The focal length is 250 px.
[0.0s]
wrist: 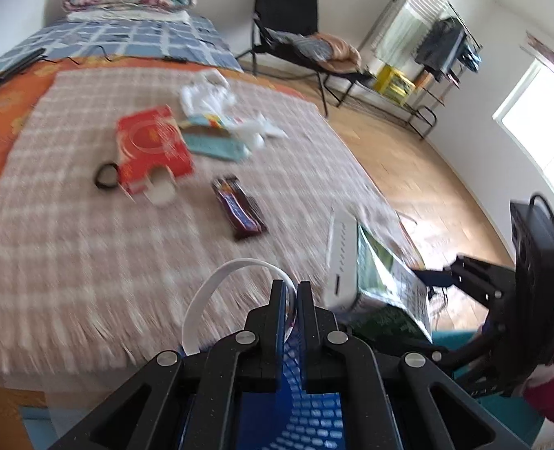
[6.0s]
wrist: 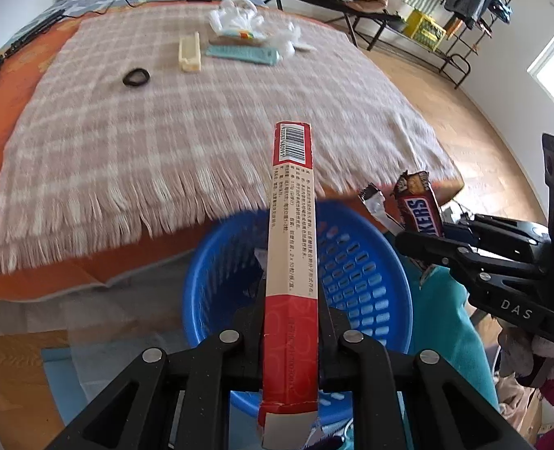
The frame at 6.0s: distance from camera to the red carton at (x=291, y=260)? It's roughly 3.3 in from the lens.
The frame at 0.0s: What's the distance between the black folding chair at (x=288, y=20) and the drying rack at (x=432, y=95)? Around 73.4 in, point to point.
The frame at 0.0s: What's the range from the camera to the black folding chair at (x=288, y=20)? Around 50.5 in.
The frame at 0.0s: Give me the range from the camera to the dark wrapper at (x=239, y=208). It's 11.2 in away.
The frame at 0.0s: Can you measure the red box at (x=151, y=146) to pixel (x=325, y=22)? I'd say 81.8 in.
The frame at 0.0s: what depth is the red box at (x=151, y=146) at Approximately 9.7 in.
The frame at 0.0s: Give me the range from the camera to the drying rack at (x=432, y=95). Estimated at 84.1 in.
